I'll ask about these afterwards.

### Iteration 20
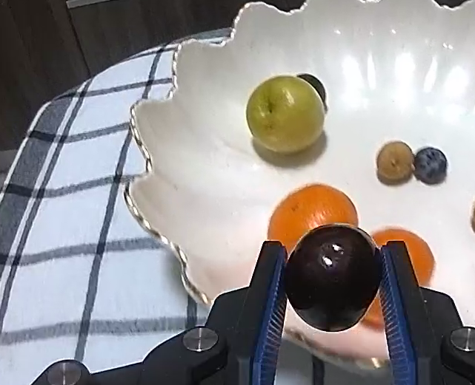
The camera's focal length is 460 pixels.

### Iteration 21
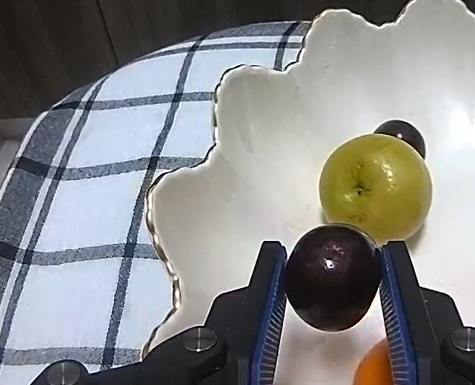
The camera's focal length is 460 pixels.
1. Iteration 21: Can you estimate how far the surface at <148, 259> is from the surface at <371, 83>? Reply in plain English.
They're about 14.1 centimeters apart.
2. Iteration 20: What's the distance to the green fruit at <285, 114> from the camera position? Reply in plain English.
The camera is 25.8 centimeters from the green fruit at <285, 114>.
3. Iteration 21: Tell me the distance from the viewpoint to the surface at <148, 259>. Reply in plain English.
I'd estimate 21.7 centimeters.
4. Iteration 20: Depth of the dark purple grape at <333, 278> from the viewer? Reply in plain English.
The camera is 10.7 centimeters from the dark purple grape at <333, 278>.
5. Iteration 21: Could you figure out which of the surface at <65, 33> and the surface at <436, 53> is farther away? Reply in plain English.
The surface at <65, 33>, by depth.
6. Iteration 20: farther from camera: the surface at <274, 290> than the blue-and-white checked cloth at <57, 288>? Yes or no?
no
